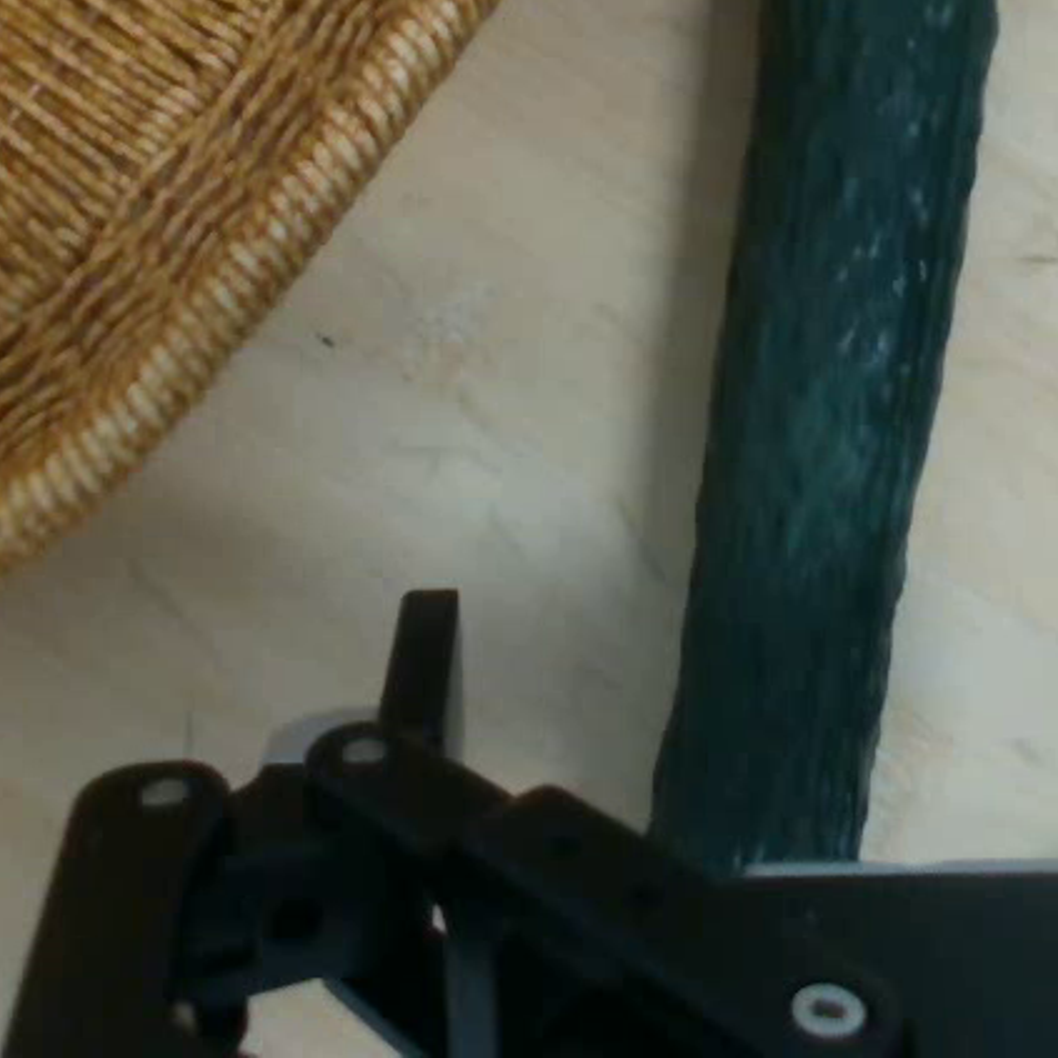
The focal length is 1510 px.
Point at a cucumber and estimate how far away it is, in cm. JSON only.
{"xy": [879, 26], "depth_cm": 24.4}
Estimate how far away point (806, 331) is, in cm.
24.0
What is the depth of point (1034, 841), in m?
0.268
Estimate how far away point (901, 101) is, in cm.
24.2
